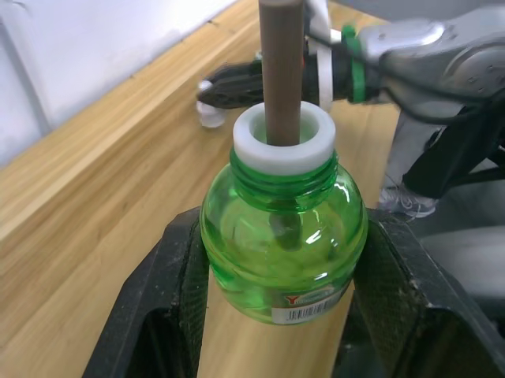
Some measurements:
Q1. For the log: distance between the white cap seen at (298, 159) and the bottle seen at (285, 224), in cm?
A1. It comes to 1.6 centimetres.

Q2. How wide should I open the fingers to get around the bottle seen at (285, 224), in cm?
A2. I'd estimate 4.0 centimetres.

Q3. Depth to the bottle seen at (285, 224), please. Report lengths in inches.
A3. That's 2.7 inches.

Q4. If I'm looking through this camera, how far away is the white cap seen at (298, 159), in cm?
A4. Its depth is about 5.9 centimetres.

